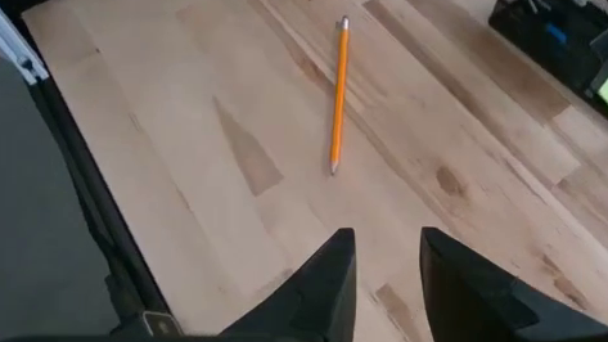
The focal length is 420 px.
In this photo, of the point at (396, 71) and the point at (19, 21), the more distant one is the point at (19, 21).
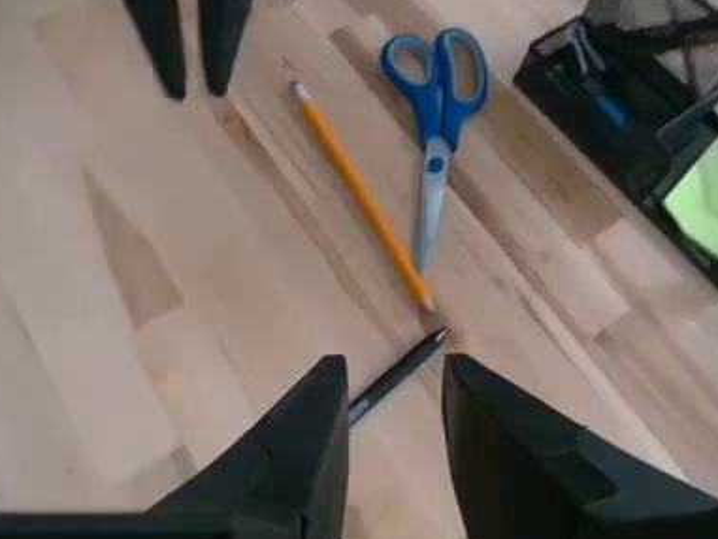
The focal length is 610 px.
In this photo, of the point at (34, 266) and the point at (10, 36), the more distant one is the point at (10, 36).
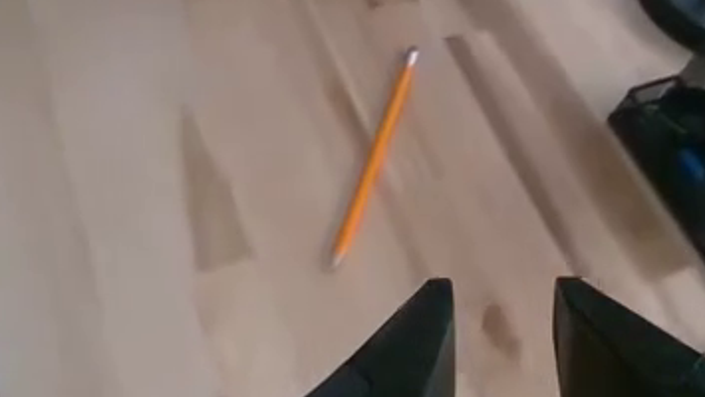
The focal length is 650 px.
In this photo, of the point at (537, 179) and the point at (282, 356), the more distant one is the point at (537, 179).
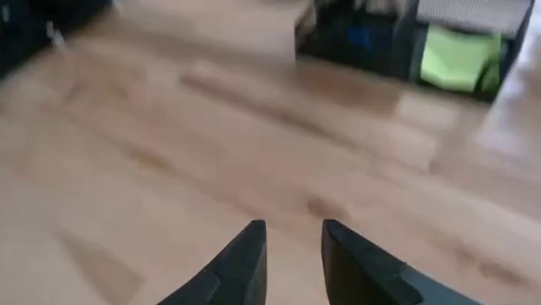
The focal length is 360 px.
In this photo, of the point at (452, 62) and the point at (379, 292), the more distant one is the point at (452, 62).
